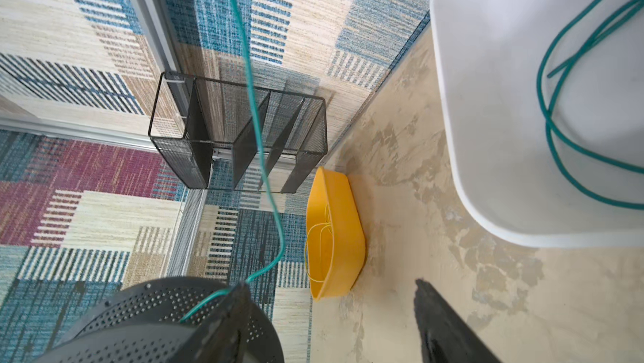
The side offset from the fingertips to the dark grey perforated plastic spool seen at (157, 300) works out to 6 inches left.
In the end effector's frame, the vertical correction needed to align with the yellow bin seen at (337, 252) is 9 inches down.
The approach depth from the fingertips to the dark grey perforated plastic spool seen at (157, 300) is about 3 inches.
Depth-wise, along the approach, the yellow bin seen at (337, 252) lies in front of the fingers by 9 inches.
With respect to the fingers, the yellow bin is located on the right.
